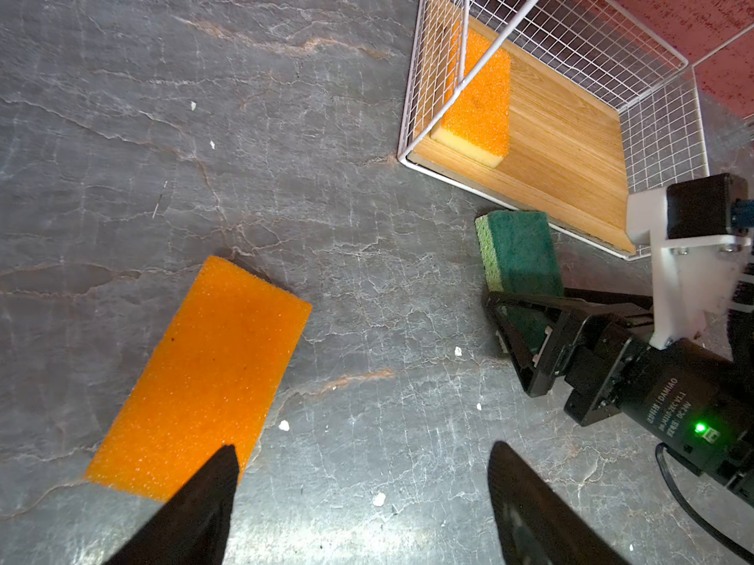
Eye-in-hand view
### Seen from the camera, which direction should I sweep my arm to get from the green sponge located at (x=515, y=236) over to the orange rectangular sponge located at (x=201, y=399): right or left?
left

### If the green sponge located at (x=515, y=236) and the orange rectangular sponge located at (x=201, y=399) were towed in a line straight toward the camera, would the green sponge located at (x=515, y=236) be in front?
no

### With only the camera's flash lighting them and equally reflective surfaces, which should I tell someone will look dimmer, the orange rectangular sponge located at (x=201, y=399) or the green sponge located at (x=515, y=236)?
the green sponge

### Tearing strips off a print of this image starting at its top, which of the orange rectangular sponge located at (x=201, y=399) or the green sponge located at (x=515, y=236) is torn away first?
the green sponge

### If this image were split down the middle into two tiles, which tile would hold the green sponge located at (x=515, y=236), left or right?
right

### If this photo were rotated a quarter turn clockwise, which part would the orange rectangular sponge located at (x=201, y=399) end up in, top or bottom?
top

